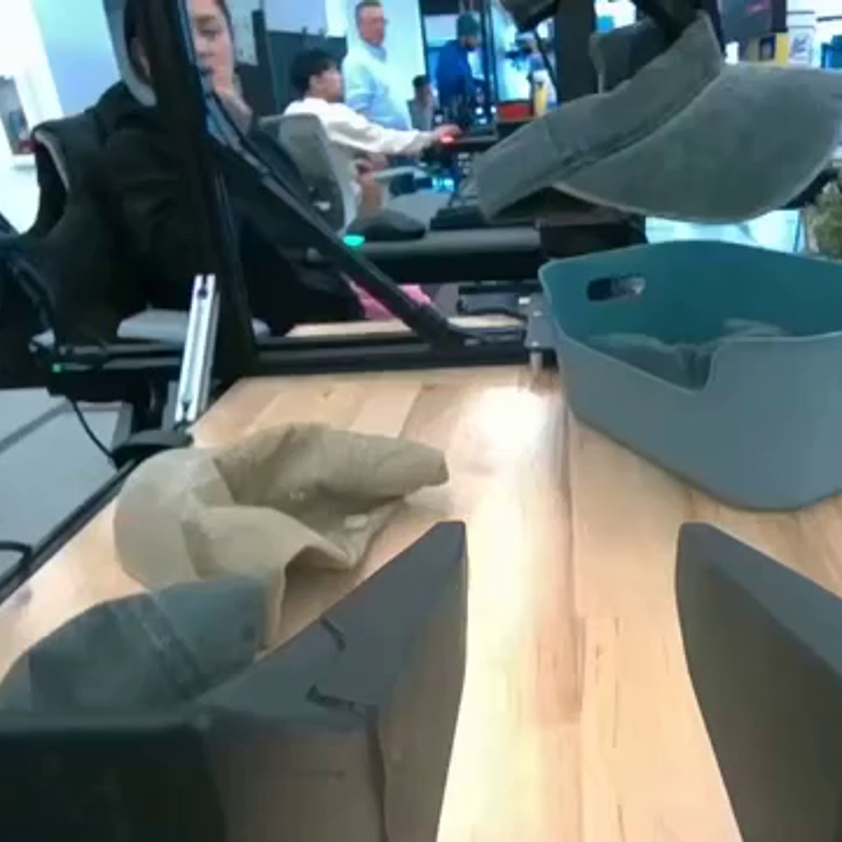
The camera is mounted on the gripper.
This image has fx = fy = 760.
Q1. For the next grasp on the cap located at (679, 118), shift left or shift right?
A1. right

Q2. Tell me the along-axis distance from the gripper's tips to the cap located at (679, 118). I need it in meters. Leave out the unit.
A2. 0.362

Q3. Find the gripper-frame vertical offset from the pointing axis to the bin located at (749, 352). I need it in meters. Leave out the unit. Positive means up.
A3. -0.052

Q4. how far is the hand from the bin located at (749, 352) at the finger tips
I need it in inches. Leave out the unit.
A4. 13.1

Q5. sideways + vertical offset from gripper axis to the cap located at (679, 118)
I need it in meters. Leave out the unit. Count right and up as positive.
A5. 0.084, 0.068

